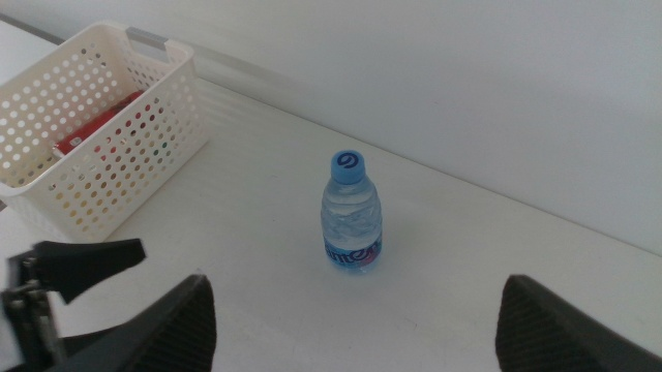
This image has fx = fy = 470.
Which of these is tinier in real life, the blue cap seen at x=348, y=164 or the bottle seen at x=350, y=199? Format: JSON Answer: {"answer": "blue cap"}
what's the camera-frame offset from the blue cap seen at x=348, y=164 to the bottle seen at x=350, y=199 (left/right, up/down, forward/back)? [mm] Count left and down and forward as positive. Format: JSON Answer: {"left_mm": -3, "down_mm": 33, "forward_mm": 21}
